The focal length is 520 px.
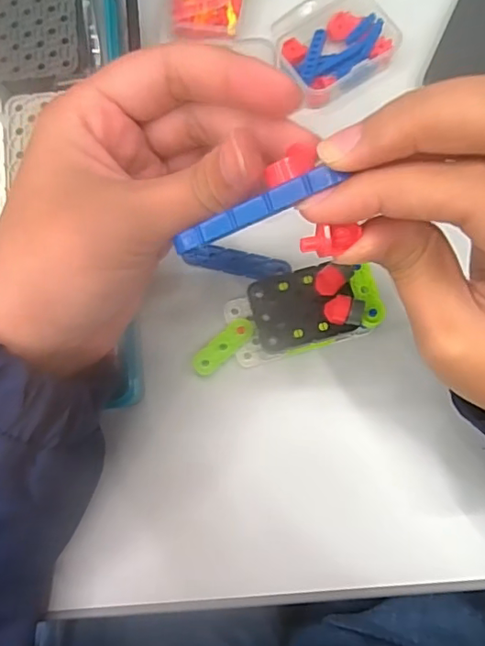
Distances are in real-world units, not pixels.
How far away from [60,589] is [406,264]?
22.3 centimetres

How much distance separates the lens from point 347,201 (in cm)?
15.0

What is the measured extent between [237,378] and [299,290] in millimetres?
56

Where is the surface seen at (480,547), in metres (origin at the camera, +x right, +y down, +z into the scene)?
(0.117, 0.111, 0.254)

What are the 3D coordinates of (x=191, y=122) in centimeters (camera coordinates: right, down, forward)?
(-1.9, -7.0, 19.0)

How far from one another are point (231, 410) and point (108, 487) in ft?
0.247

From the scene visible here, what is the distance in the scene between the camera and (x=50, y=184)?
0.569ft

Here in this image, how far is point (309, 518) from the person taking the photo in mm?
258

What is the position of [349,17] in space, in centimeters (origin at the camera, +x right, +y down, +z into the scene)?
(6.1, -17.5, 32.6)

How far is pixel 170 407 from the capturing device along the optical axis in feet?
0.883

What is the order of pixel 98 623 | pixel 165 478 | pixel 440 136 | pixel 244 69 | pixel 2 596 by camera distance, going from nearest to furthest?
1. pixel 440 136
2. pixel 244 69
3. pixel 2 596
4. pixel 165 478
5. pixel 98 623

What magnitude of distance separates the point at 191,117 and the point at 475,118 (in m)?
0.097

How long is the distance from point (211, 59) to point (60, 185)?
0.062 meters

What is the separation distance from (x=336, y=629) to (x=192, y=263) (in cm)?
30.7

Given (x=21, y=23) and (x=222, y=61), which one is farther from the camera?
(x=21, y=23)

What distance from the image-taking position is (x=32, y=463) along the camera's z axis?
17.7cm

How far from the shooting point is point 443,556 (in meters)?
0.254

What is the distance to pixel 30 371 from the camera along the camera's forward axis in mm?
168

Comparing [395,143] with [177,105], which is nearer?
[395,143]

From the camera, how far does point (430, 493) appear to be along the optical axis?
263 millimetres

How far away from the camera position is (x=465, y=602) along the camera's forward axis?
0.384 metres

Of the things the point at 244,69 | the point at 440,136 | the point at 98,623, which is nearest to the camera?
the point at 440,136

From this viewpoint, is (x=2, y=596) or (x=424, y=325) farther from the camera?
(x=2, y=596)
